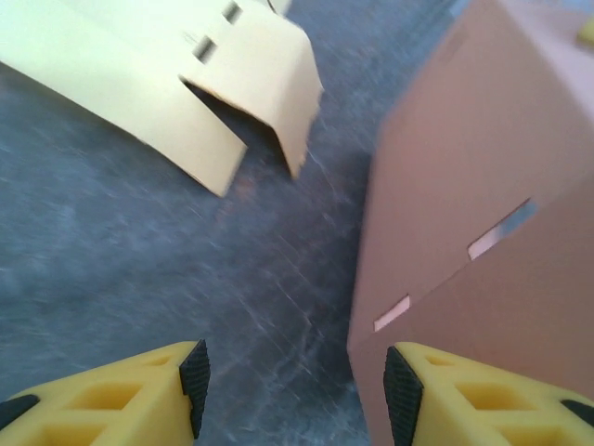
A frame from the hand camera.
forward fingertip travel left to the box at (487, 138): 53 millimeters
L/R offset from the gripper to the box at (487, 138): 63 millimeters to the right
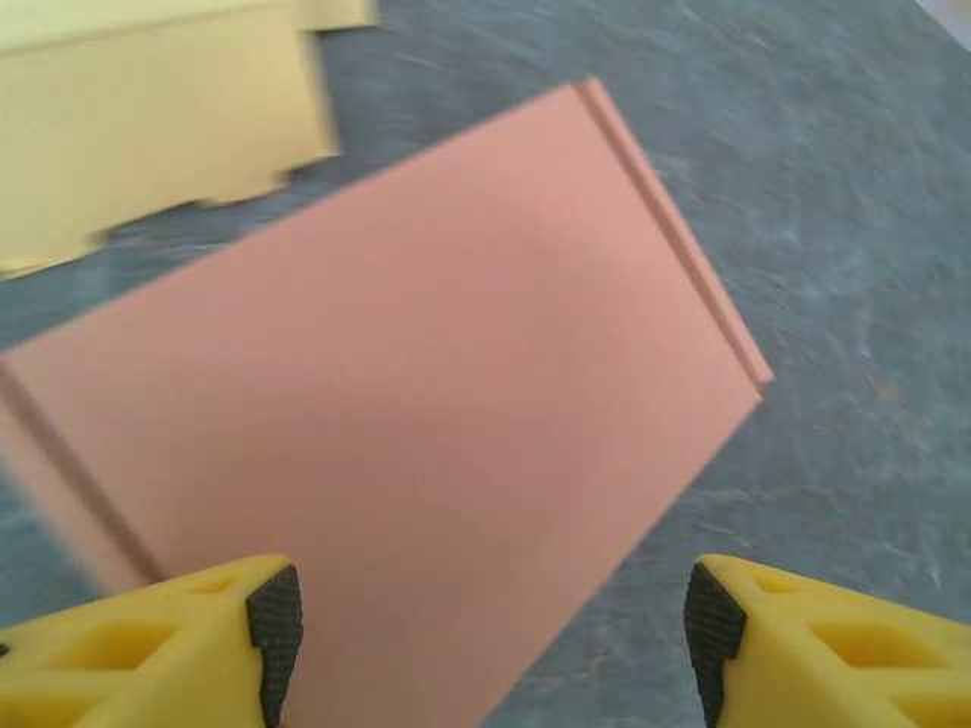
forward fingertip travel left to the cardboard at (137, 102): 69 millimeters
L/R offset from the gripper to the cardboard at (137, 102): 77 millimeters to the left
